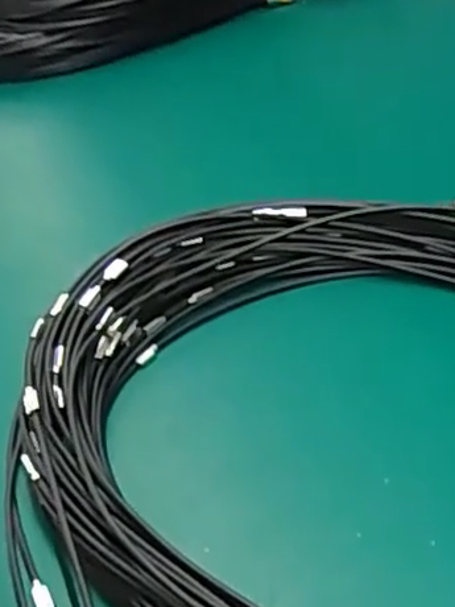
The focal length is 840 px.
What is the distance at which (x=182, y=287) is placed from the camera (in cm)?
52.4

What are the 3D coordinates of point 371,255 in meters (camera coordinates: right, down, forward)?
(0.093, -0.030, 0.545)

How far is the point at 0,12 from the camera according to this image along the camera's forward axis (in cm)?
82.4

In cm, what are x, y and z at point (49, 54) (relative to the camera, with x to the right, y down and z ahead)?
(-16.2, -22.4, 80.5)

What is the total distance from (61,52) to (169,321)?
394 millimetres

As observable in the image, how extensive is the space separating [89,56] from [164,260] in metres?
0.357

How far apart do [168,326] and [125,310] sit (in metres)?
0.030

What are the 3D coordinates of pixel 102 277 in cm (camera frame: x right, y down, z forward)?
(-7.3, -1.4, 49.7)

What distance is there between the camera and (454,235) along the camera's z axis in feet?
1.739

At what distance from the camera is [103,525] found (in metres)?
0.376

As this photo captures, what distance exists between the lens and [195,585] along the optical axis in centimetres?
34.4

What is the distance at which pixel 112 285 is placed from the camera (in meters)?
0.493

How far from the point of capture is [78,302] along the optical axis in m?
0.488

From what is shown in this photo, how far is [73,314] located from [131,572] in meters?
0.173

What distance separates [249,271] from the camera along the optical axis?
21.29 inches

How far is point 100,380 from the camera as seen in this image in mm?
476
